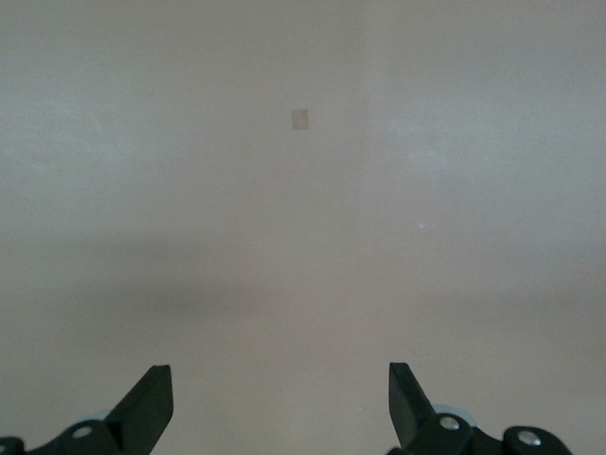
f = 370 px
estimated 3D distance, the point at (162, 406) to the point at (241, 184): 43cm
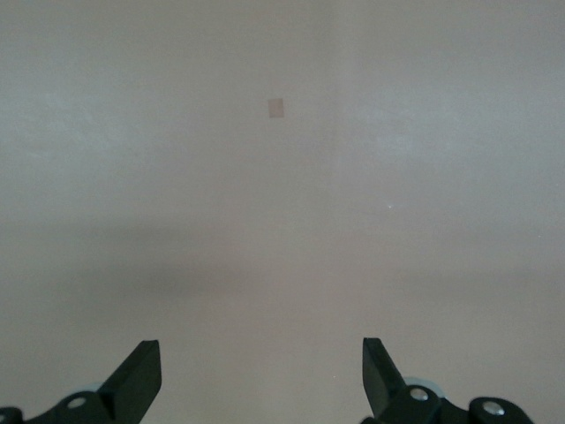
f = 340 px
estimated 3D distance, the point at (42, 350) to the point at (443, 97): 79cm
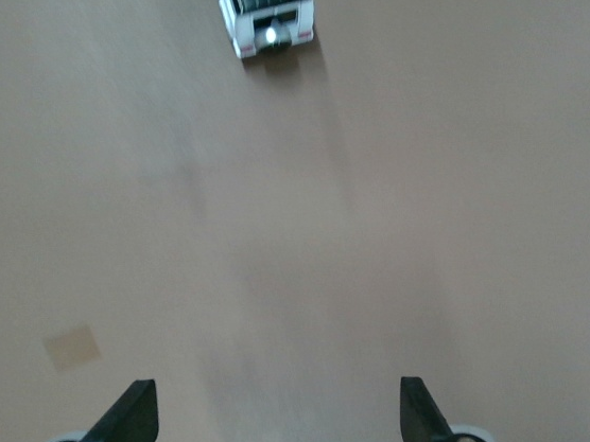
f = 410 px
estimated 3D distance, the point at (224, 207) to the point at (271, 419): 15cm
